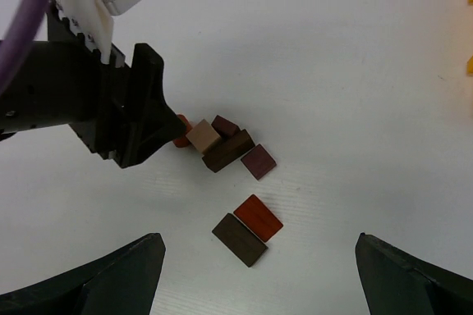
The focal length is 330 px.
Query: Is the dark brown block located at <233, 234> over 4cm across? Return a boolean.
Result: false
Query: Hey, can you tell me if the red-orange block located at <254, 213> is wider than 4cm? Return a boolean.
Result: false
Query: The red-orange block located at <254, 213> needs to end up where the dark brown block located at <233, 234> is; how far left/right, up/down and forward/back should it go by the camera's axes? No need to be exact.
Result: 2cm left, then 2cm down, then 1cm forward
